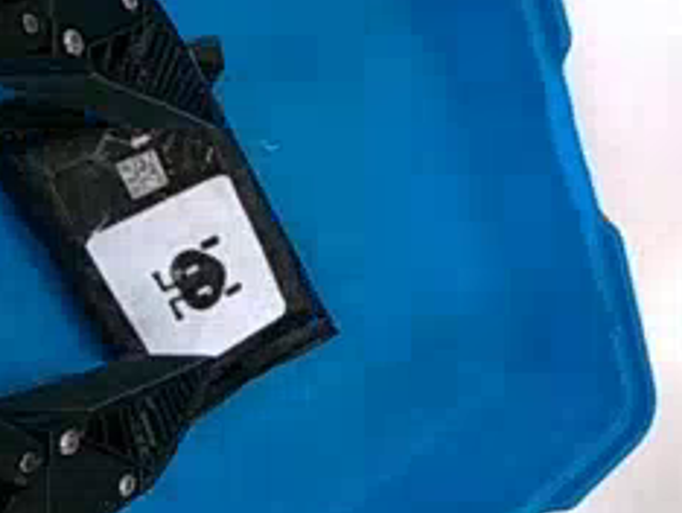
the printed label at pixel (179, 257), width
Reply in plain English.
Side to side, the width of the printed label at pixel (179, 257) is about 5 centimeters.
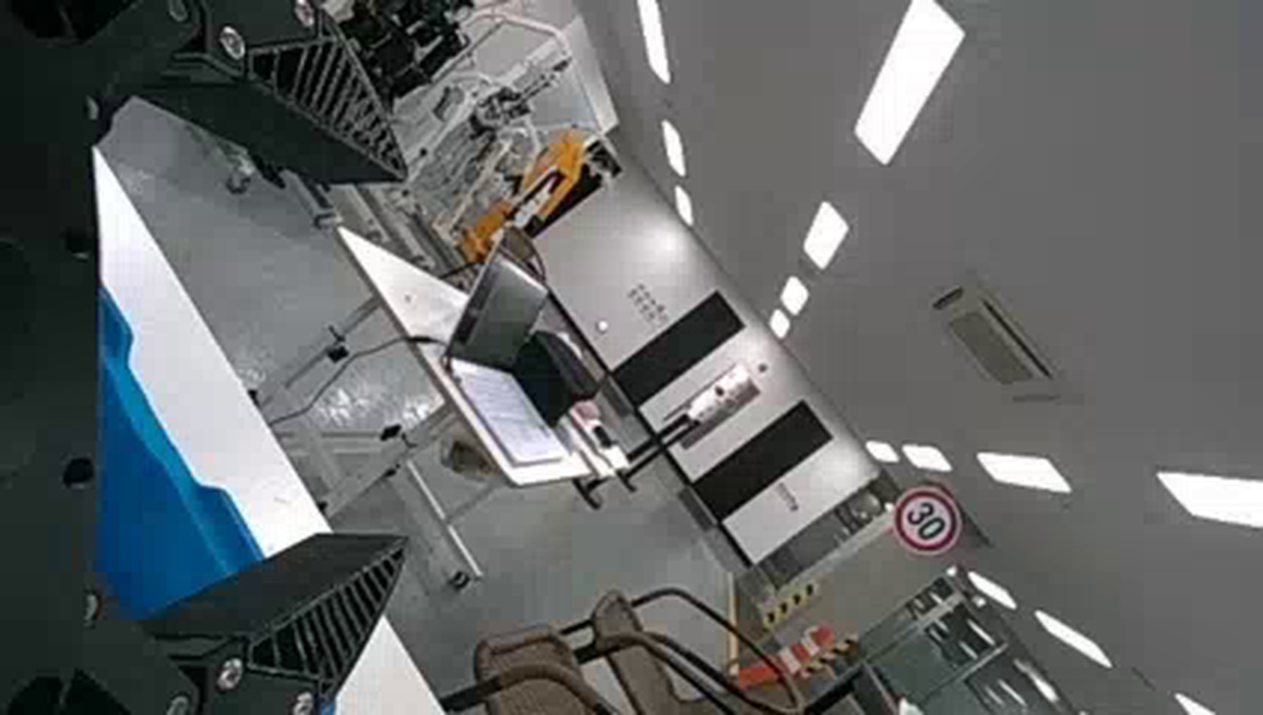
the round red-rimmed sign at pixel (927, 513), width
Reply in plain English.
Side to side, the width of the round red-rimmed sign at pixel (927, 513) is about 48 centimeters.
